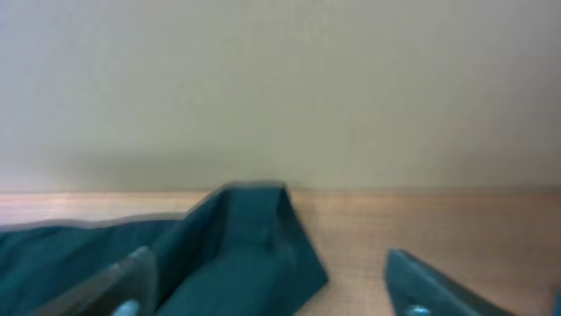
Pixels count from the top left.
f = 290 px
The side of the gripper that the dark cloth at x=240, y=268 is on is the left.
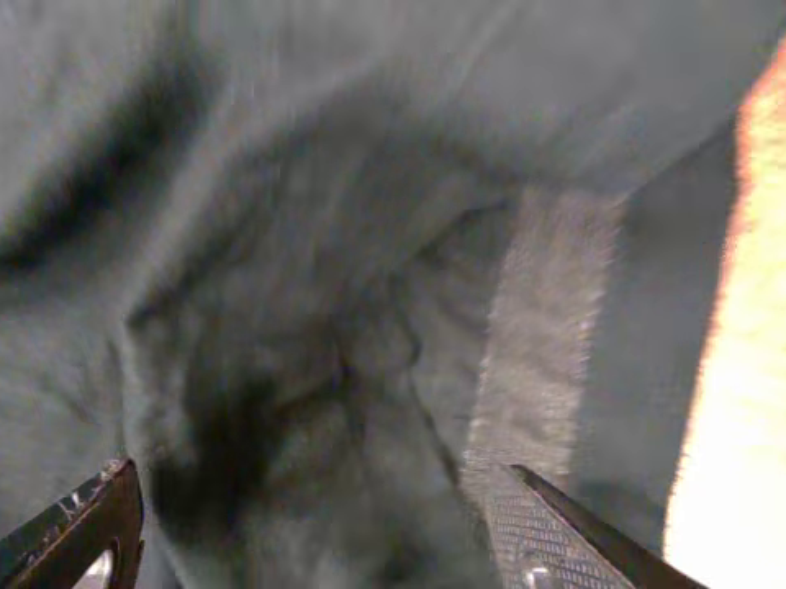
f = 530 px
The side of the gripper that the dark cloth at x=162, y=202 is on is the left.
